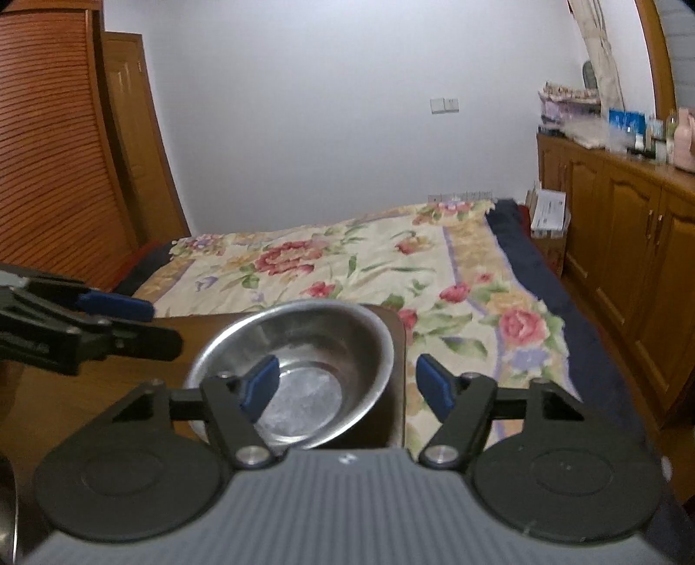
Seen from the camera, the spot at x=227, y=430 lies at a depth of 6.6 cm.
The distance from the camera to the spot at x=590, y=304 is 126.1 cm.
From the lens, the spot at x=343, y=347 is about 21.9 cm away.
